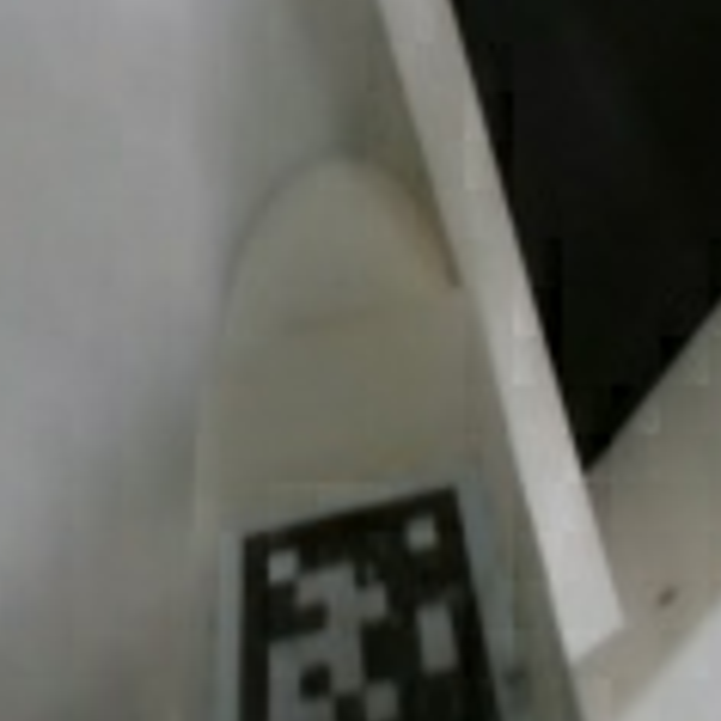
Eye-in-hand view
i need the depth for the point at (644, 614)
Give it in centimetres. 13.1
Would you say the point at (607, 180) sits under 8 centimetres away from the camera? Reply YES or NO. NO
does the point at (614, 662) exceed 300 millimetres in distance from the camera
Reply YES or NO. NO
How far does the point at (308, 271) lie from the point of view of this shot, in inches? 4.4
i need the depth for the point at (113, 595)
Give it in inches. 5.2
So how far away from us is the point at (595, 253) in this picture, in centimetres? 13.8
